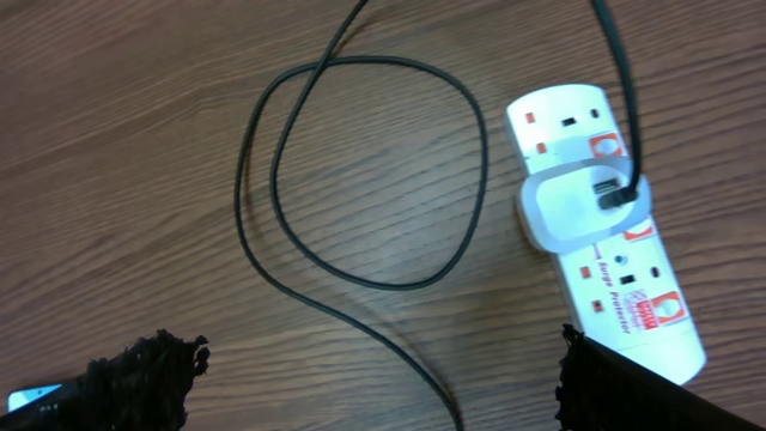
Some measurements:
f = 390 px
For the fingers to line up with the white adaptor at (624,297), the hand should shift 152 millimeters right.
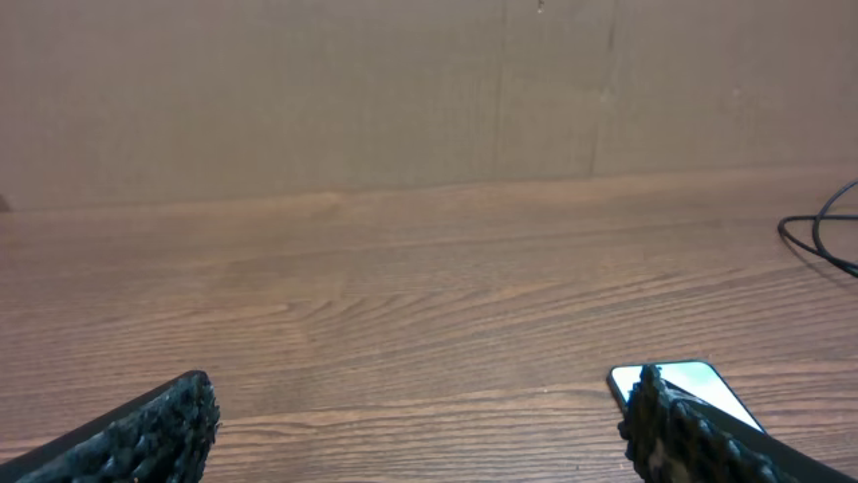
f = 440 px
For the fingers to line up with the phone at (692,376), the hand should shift 182 millimeters right.
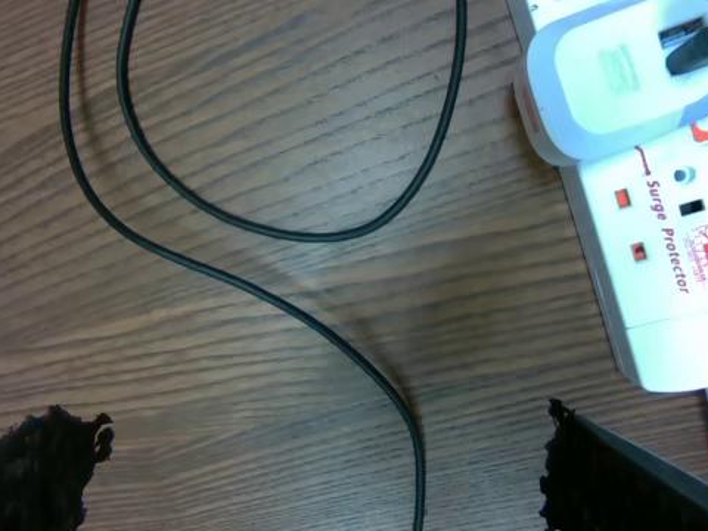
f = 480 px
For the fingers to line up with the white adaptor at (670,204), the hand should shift 134 millimeters right.
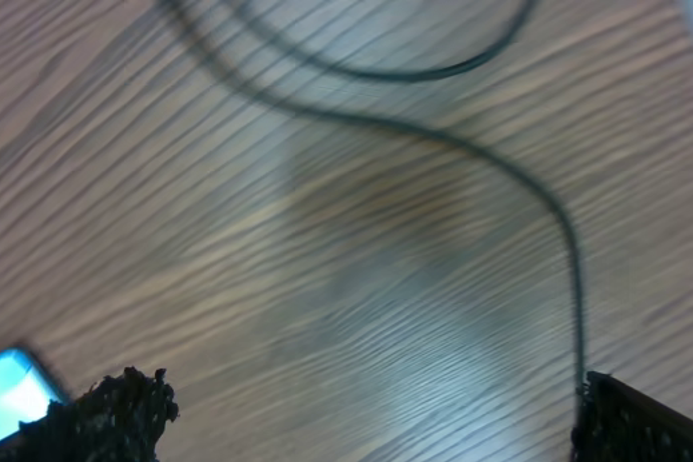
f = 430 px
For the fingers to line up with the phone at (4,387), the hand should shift 225 millimeters left.
